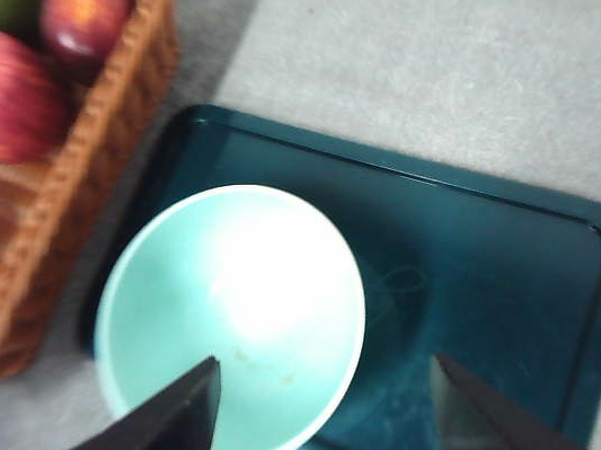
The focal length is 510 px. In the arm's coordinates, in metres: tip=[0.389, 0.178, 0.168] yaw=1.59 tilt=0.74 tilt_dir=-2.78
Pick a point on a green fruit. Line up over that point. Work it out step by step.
Green fruit: pixel (5, 6)
Where the gripper would land: (405, 396)
Offset right in the image ~ -0.210 m
Offset up in the image ~ 0.215 m
Image right, in the arm's axes = (cos(yaw), sin(yaw)) = (cos(1.59), sin(1.59)) = (-0.019, 1.000)
Image up, in the arm's axes = (-sin(yaw), cos(yaw)) = (-1.000, -0.019)
Move = offset right * image right + offset up * image up = -0.210 * (-0.019, 1.000) + 0.215 * (-1.000, -0.019) = (-0.211, -0.214) m
New position = tip + move = (0.389, 0.178) + (-0.211, -0.214) = (0.178, -0.036) m
Length of the move = sqrt((-0.211)**2 + (-0.214)**2) = 0.301 m
Lined up already (within 0.02 m)? 0.301 >= 0.02, so no
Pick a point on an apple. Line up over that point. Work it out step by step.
Apple: pixel (12, 107)
Where the gripper would land: (405, 396)
Offset right in the image ~ -0.194 m
Offset up in the image ~ 0.148 m
Image right, in the arm's axes = (cos(yaw), sin(yaw)) = (cos(1.59), sin(1.59)) = (-0.019, 1.000)
Image up, in the arm's axes = (-sin(yaw), cos(yaw)) = (-1.000, -0.019)
Move = offset right * image right + offset up * image up = -0.194 * (-0.019, 1.000) + 0.148 * (-1.000, -0.019) = (-0.144, -0.197) m
New position = tip + move = (0.389, 0.178) + (-0.144, -0.197) = (0.245, -0.019) m
Length of the move = sqrt((-0.144)**2 + (-0.197)**2) = 0.244 m
Lined up already (within 0.02 m)? 0.244 >= 0.02, so no
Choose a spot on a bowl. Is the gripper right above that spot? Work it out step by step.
Bowl: pixel (240, 274)
Where the gripper would land: (405, 396)
Offset right in the image ~ -0.081 m
Offset up in the image ~ 0.062 m
Image right, in the arm's axes = (cos(yaw), sin(yaw)) = (cos(1.59), sin(1.59)) = (-0.019, 1.000)
Image up, in the arm's axes = (-sin(yaw), cos(yaw)) = (-1.000, -0.019)
Move = offset right * image right + offset up * image up = -0.081 * (-0.019, 1.000) + 0.062 * (-1.000, -0.019) = (-0.060, -0.082) m
New position = tip + move = (0.389, 0.178) + (-0.060, -0.082) = (0.329, 0.096) m
Length of the move = sqrt((-0.060)**2 + (-0.082)**2) = 0.102 m
Lined up (within 0.02 m)? 0.102 >= 0.02, so no
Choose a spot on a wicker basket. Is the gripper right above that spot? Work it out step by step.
Wicker basket: pixel (5, 316)
Where the gripper would land: (405, 396)
Offset right in the image ~ -0.179 m
Offset up in the image ~ 0.034 m
Image right, in the arm's axes = (cos(yaw), sin(yaw)) = (cos(1.59), sin(1.59)) = (-0.019, 1.000)
Image up, in the arm's axes = (-sin(yaw), cos(yaw)) = (-1.000, -0.019)
Move = offset right * image right + offset up * image up = -0.179 * (-0.019, 1.000) + 0.034 * (-1.000, -0.019) = (-0.031, -0.180) m
New position = tip + move = (0.389, 0.178) + (-0.031, -0.180) = (0.358, -0.002) m
Length of the move = sqrt((-0.031)**2 + (-0.180)**2) = 0.183 m
Lined up (within 0.02 m)? 0.183 >= 0.02, so no
